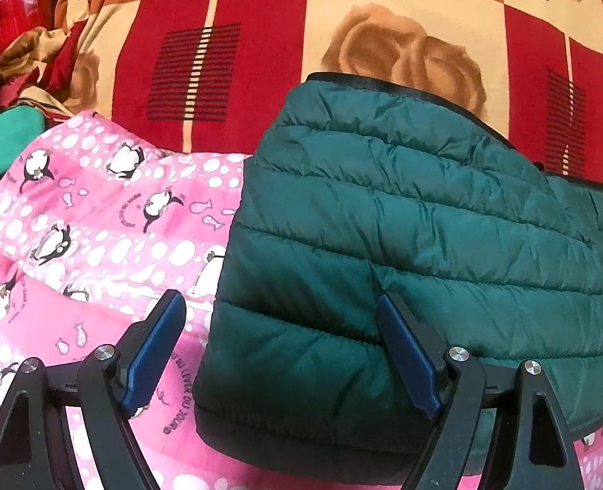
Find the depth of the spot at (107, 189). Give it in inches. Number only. 10
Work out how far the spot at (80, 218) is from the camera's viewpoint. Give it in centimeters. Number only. 23
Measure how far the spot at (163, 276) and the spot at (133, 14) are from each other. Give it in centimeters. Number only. 41
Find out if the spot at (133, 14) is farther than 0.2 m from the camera Yep.
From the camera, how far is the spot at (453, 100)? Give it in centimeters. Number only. 27
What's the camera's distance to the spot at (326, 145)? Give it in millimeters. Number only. 163
